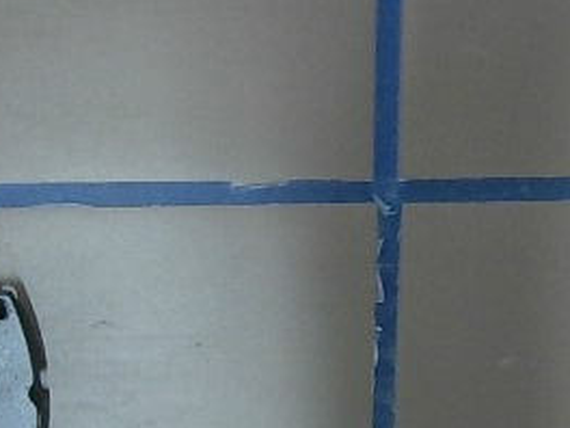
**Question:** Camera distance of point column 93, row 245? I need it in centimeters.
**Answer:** 41.2 cm

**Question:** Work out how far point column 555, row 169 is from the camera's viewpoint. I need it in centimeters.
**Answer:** 40.6 cm

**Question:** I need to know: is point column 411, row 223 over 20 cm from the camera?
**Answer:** yes

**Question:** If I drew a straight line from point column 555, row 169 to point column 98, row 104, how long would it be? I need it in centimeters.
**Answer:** 18.5 cm

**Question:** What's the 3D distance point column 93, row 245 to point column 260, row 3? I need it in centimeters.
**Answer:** 11.8 cm

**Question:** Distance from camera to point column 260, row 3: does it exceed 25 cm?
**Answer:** yes

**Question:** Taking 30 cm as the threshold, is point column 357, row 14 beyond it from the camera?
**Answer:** yes

